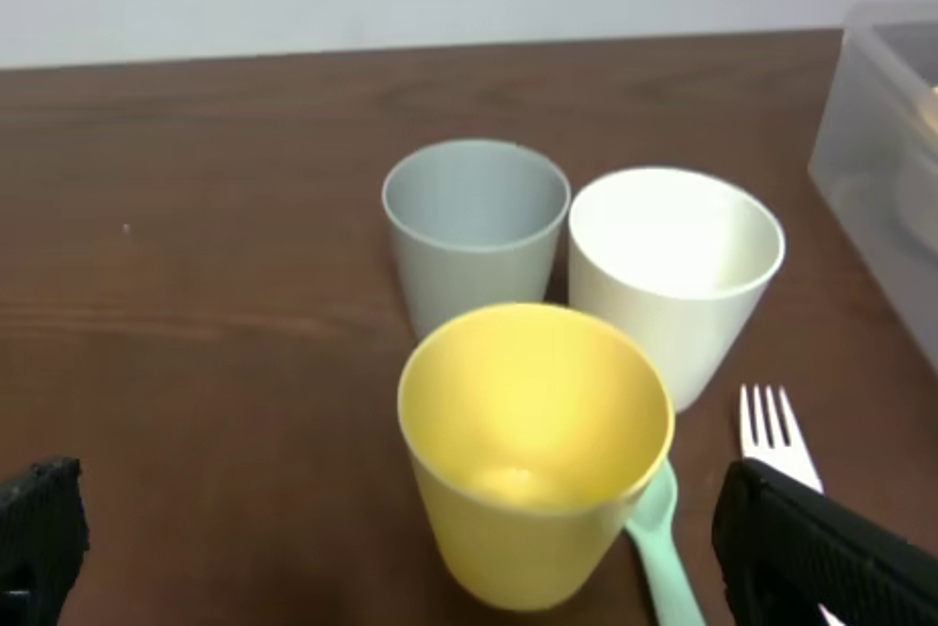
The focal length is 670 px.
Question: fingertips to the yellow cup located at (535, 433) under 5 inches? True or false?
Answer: false

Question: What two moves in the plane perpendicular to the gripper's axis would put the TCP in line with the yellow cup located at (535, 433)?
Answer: right 2.2 inches and down 3.7 inches

